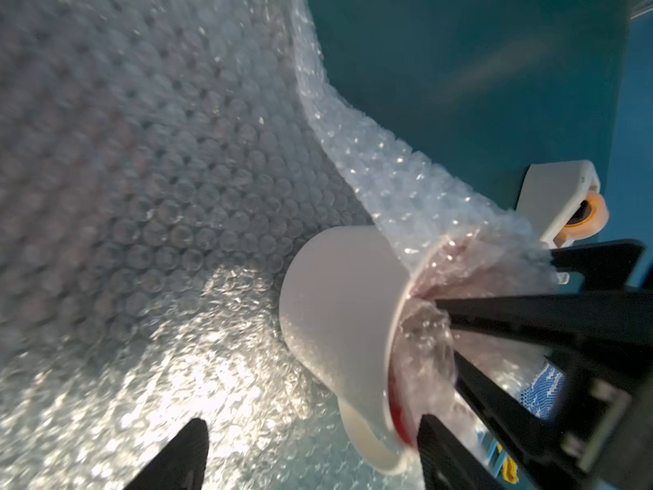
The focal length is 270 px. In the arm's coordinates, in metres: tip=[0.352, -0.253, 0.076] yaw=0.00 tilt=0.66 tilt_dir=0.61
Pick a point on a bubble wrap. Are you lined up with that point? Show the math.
Bubble wrap: at (129, 220)
Spot straight below the gripper: (253, 344)
Offset right in the picture ≈ -0.050 m
Offset up in the picture ≈ 0.061 m
Picture right, in the arm's axes = (cos(yaw), sin(yaw)) = (cos(0.00), sin(0.00)) = (1.000, 0.000)
Picture up, in the arm's axes = (-sin(yaw), cos(yaw)) = (0.000, 1.000)
Move = offset right · picture right + offset up · picture up = -0.050 · (1.000, 0.000) + 0.061 · (0.000, 1.000) = (-0.050, 0.061) m
New position = tip + move = (0.352, -0.253) + (-0.050, 0.061) = (0.302, -0.192) m
Length of the move = √((-0.050)² + 0.061²) = 0.079 m
Lined up (within 0.02 m)? 0.079 ≥ 0.02, so no
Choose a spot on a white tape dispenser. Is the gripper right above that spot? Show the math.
White tape dispenser: at (554, 203)
Spot straight below the gripper: (253, 344)
Offset right in the picture ≈ 0.283 m
Offset up in the picture ≈ 0.075 m
Picture right, in the arm's axes = (cos(yaw), sin(yaw)) = (cos(0.00), sin(0.00)) = (1.000, 0.000)
Picture up, in the arm's axes = (-sin(yaw), cos(yaw)) = (0.000, 1.000)
Move = offset right · picture right + offset up · picture up = 0.283 · (1.000, 0.000) + 0.075 · (0.000, 1.000) = (0.283, 0.075) m
New position = tip + move = (0.352, -0.253) + (0.283, 0.075) = (0.635, -0.178) m
Length of the move = √(0.283² + 0.075²) = 0.293 m
Lined up (within 0.02 m)? 0.293 ≥ 0.02, so no
